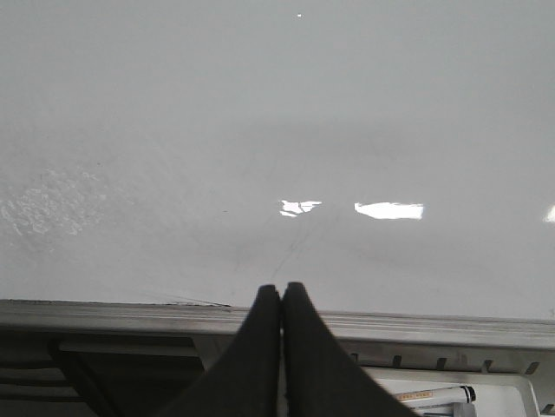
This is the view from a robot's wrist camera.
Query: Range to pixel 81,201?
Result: About 319 mm
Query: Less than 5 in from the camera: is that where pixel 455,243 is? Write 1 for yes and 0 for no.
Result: 0
